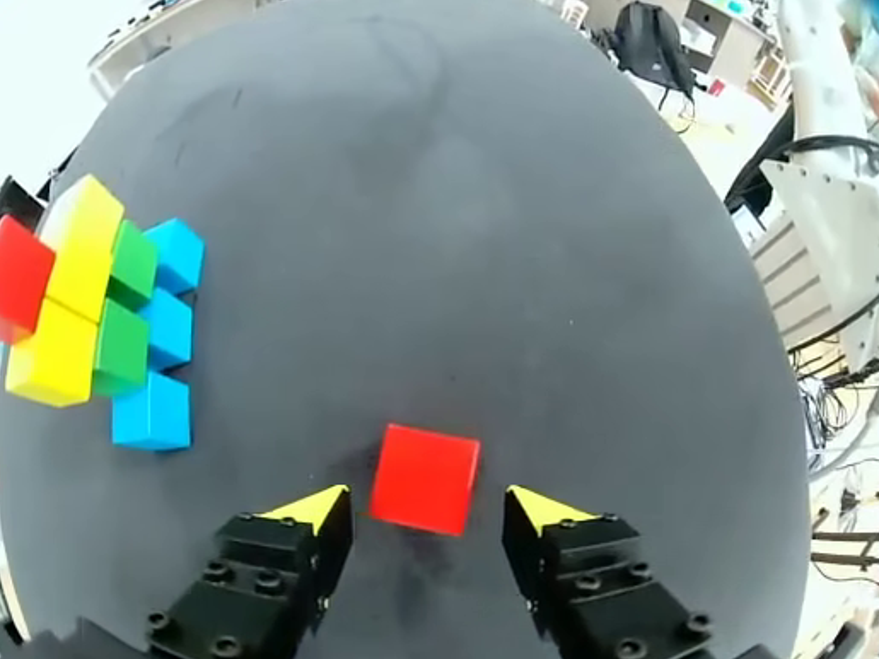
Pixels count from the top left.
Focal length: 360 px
Hey, can you tell me if the red cube seen at [422, 485] is narrower than 6 centimetres? (yes/no)
Answer: yes
with the blue cube seen at [180, 250] as reference, is the red cube seen at [422, 485] up or down in the image
Answer: down
Someone wants to drag the red cube seen at [422, 485] to the blue cube seen at [180, 250]. Do they drag it right or left in the picture?
Answer: left
